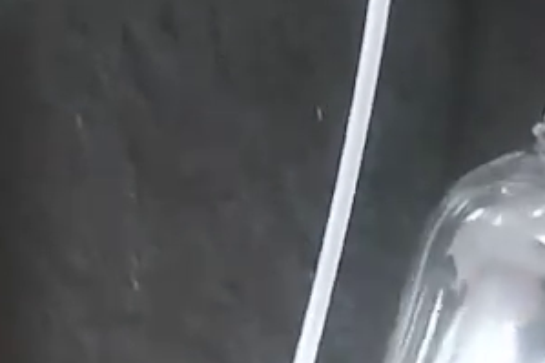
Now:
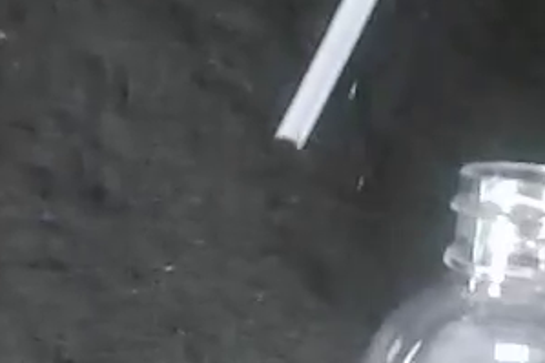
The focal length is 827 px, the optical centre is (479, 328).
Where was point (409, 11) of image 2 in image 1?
[361, 303]
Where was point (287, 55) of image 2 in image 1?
[281, 351]
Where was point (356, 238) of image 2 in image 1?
out of view
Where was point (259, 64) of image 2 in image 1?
[264, 362]
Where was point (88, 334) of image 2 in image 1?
out of view
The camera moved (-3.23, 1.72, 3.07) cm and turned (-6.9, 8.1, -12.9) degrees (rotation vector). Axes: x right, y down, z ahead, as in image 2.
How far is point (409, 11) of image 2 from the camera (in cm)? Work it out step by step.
Match in image 1: (361, 303)
Lens distortion: small
With the camera's turn undone = (361, 303) rotated by (6.9, -8.1, 12.9) degrees = (257, 160)
Parallax in x = 257 − 409 = -152 px
Pixels from centre = 257 − 479 = -222 px
Depth = (focal length × move right − pixels from centre × move ahead) ÷ parallax = (827 × (-3.23) − (-222) × 3.07) ÷ (-152) = (-2671.21 − (-681.54)) ÷ (-152) = -1989.67 ÷ (-152) = 13.1 cm
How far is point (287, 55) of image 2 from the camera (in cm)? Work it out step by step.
Match in image 1: (281, 351)
Lens distortion: small
With the camera's turn undone = (281, 351) rotated by (6.9, -8.1, 12.9) degrees = (162, 190)
Parallax in y = 190 − 55 = 135 px
Pixels from centre = 190 − 328 = -138 px
Depth = (focal length × move down − pixels from centre × move ahead) ÷ parallax = (827 × 1.72 − (-138) × 3.07) ÷ 135 = (1422.44 − (-423.66)) ÷ 135 = 1846.1 ÷ 135 = 13.7 cm
